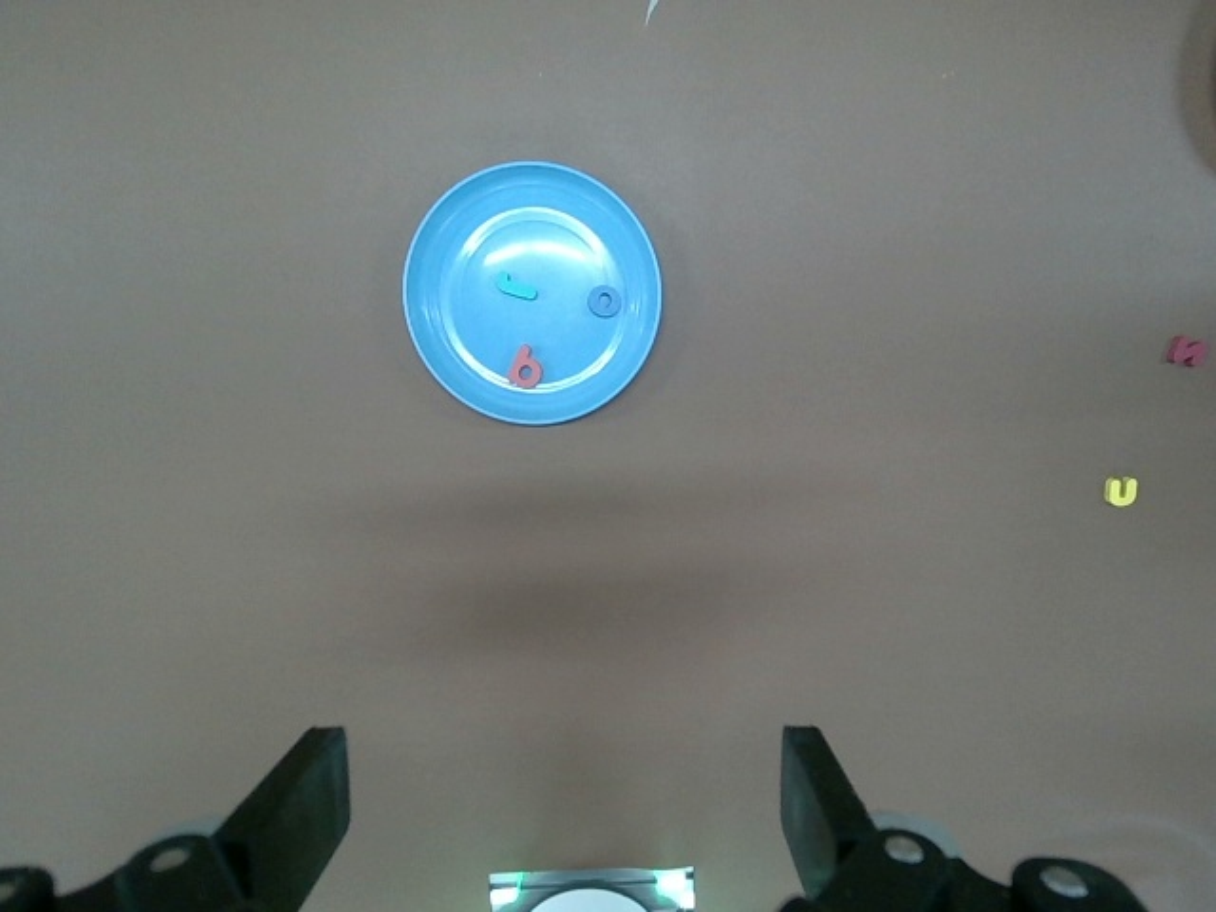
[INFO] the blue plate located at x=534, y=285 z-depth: 57.9 centimeters
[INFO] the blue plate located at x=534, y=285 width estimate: 19.6 centimeters
